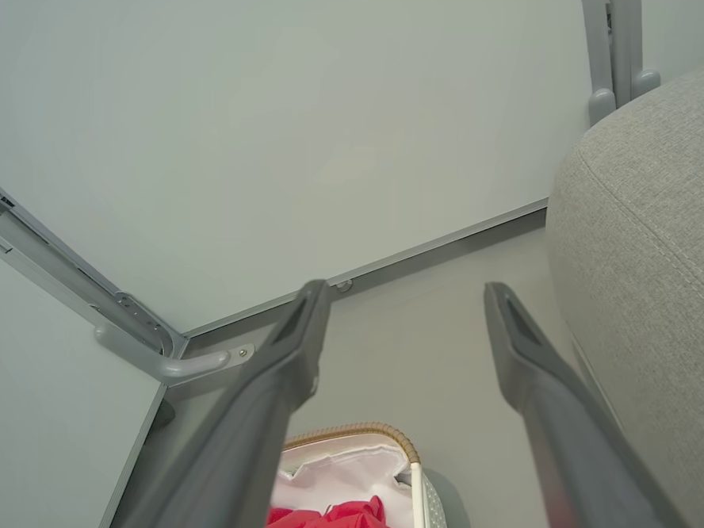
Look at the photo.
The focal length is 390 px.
Is pixel (236, 232) less than 400 mm from the camera? Yes or no?
No.
For this image, determine the depth of pixel (349, 406). In mm, please. Tell me briefly.
Its depth is about 663 mm.
Pixel (611, 203) and pixel (509, 422): how much farther off is the second one? In mm, please. Tell me briefly.
About 235 mm further away.
Need the closer of pixel (426, 471) and pixel (392, 256) to the camera. Tell me briefly.
Going with pixel (426, 471).
At what distance from the camera does pixel (560, 44) appear? In mm, please. Tell me briefly.
About 516 mm.
I need the actual distance from pixel (509, 422) to pixel (236, 232), not the on-screen one. In mm, please. Tell me briefly.
Just about 561 mm.
